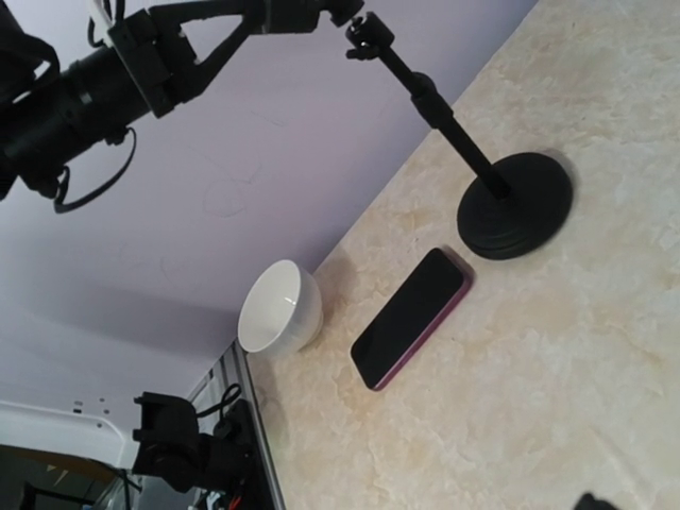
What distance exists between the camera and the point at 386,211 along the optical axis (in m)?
0.651

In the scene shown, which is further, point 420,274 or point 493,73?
point 493,73

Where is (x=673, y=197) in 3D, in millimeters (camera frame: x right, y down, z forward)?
(257, -44, 370)

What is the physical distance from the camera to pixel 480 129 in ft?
1.928

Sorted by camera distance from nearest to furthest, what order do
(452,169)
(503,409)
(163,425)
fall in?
(503,409) → (163,425) → (452,169)

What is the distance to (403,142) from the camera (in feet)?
2.331

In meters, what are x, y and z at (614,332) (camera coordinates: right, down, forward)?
(0.201, 0.055, 0.362)

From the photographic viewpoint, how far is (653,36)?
448 mm

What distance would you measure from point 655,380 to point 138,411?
1.564 feet

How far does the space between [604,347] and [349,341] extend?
0.289 m

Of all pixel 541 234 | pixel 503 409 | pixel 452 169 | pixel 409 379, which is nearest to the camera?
pixel 503 409

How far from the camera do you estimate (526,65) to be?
576 millimetres

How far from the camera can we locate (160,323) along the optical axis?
74.6 centimetres

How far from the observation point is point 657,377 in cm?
32.3

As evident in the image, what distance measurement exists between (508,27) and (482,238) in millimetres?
357

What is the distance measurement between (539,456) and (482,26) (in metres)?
0.533

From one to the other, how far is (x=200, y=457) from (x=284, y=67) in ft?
1.476

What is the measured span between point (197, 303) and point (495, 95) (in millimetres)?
478

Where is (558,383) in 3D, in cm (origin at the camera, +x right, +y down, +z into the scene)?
(16.5, 9.4, 37.9)

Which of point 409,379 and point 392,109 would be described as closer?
point 409,379

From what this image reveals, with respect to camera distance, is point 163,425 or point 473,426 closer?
point 473,426

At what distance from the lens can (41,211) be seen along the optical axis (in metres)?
0.613

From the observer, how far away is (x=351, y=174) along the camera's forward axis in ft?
2.339
